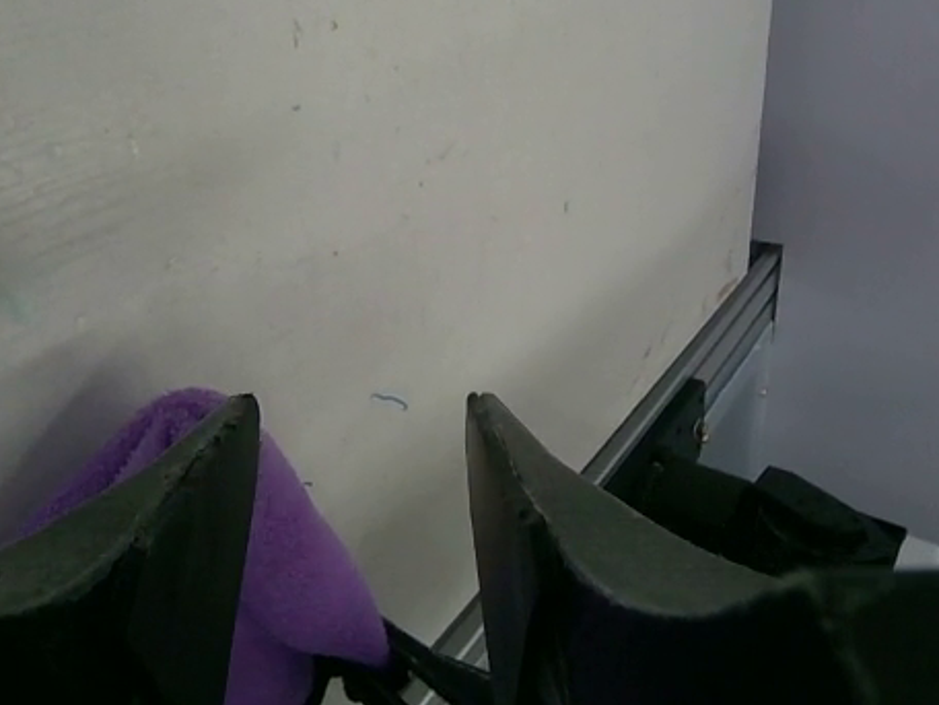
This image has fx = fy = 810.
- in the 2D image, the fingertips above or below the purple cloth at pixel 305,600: above
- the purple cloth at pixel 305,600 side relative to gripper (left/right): left
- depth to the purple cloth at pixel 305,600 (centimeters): 22.5
